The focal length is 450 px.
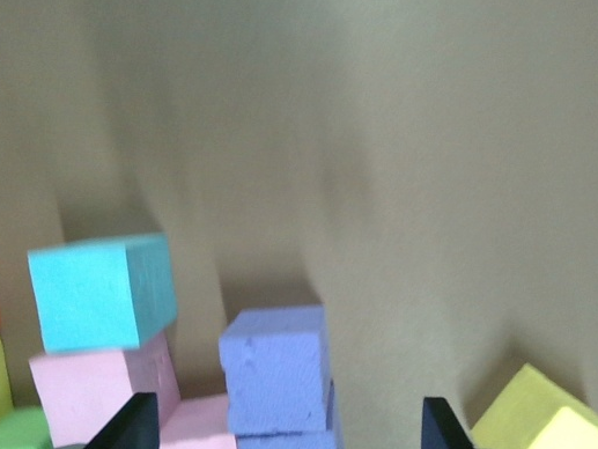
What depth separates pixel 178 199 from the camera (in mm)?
313

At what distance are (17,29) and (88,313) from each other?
0.200 metres

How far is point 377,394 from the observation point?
0.311 metres

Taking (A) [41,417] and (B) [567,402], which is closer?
(B) [567,402]

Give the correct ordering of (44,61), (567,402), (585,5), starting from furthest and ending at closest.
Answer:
(44,61)
(585,5)
(567,402)

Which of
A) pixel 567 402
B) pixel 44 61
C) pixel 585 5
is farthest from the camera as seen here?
pixel 44 61

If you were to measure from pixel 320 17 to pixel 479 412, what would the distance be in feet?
0.953

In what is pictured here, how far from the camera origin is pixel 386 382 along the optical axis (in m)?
0.310

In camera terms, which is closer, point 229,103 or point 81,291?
point 81,291

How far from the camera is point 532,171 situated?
0.290 meters

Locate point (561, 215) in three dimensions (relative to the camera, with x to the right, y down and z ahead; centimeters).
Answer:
(17.5, -0.6, 29.0)

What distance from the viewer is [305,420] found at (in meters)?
0.250

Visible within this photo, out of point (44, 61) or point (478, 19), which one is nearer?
point (478, 19)

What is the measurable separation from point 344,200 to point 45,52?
223mm

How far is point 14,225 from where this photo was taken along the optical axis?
0.326 m

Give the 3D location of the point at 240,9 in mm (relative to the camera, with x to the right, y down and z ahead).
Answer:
(-38, -139, 299)

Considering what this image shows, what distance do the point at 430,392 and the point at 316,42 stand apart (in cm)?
25.2

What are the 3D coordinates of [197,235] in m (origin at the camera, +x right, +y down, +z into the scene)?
(-0.070, 0.008, 0.313)

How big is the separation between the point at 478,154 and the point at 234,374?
207mm

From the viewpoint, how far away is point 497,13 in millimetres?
285

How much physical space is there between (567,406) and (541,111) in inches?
7.21

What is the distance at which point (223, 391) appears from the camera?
322mm

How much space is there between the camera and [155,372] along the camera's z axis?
0.295 m
